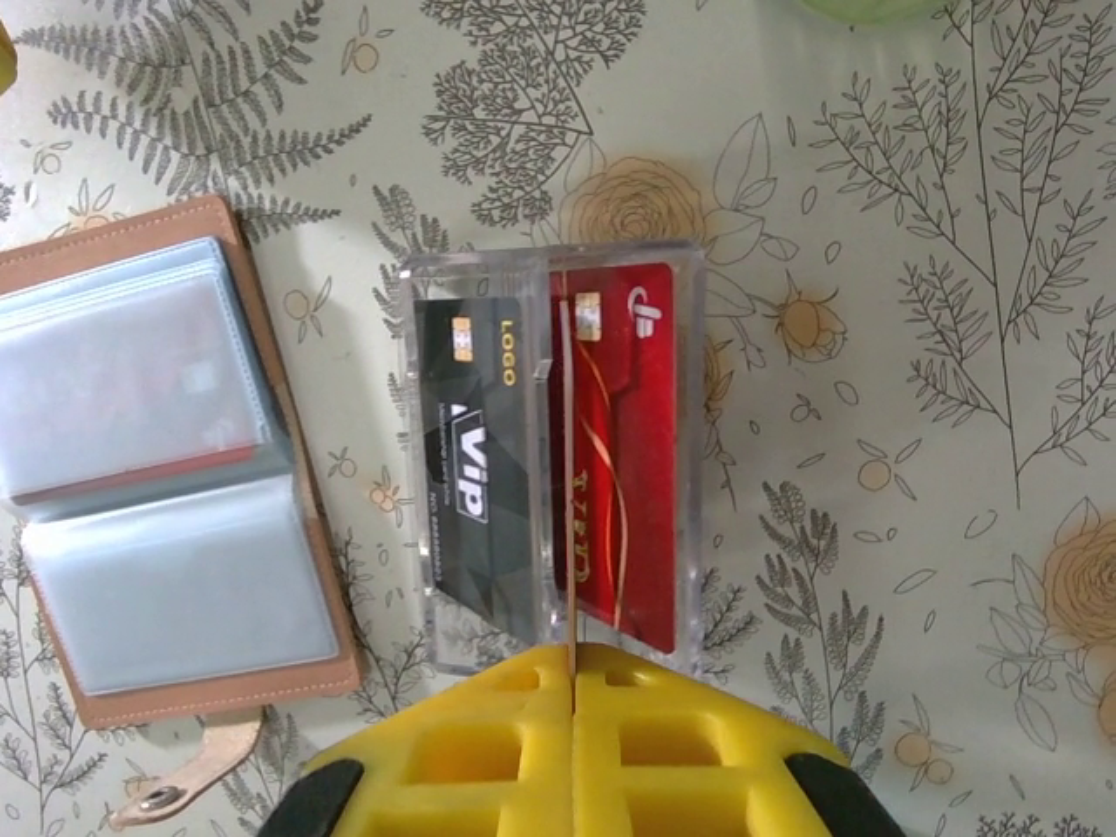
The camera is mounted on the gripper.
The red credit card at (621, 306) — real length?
8.4 cm.

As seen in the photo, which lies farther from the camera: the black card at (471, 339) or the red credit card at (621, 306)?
The black card.

